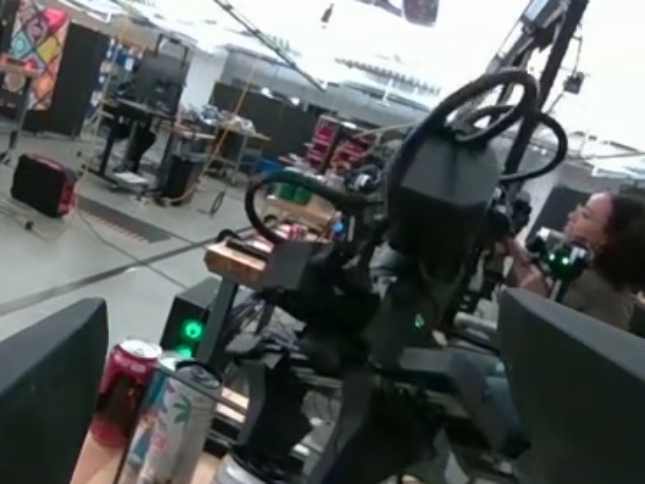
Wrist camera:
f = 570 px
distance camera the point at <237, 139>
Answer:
About 568.6 centimeters from the camera.
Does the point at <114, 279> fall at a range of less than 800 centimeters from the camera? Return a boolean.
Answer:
true
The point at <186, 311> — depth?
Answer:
228.0 centimeters.
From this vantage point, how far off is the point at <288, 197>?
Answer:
I'd estimate 224.2 centimeters.
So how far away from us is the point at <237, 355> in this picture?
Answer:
Somewhere near 38.0 centimeters.
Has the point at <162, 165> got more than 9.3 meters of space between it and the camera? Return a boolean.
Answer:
false
